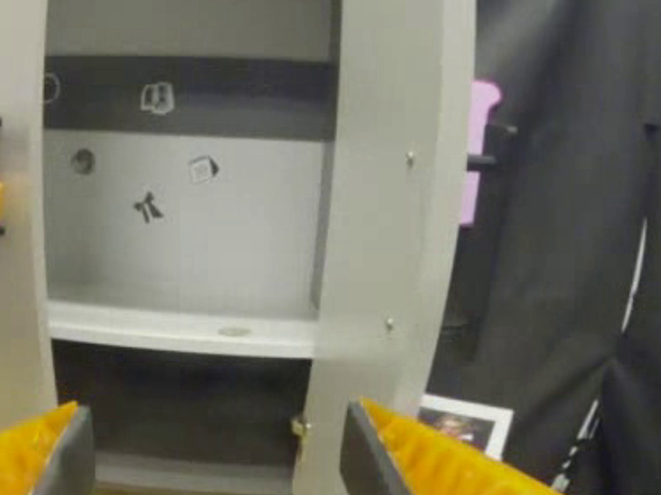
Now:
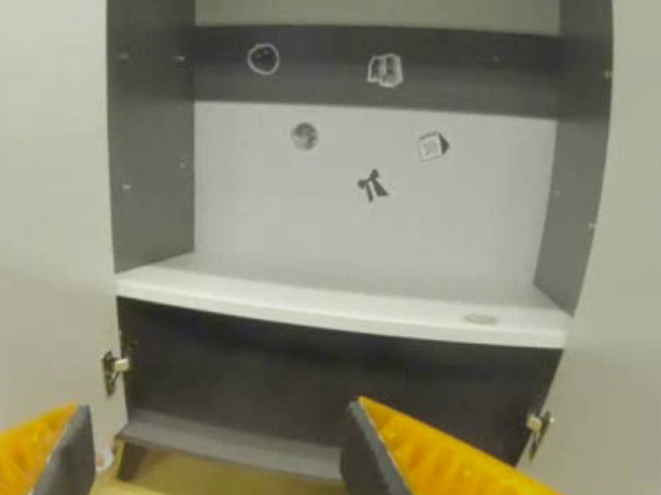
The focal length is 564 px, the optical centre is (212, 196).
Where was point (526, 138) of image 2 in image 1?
[293, 160]
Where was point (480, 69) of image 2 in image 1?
[247, 95]
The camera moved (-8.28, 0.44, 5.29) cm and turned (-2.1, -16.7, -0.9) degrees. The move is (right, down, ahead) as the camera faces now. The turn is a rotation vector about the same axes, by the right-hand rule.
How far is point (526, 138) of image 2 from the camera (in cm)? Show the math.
Match in image 1: (293, 160)
Lens distortion: too large to triangulate
Depth by eye ≈ 67.9 cm
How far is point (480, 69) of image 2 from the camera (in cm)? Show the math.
Match in image 1: (247, 95)
Lens distortion: too large to triangulate
Depth by eye ≈ 68.1 cm
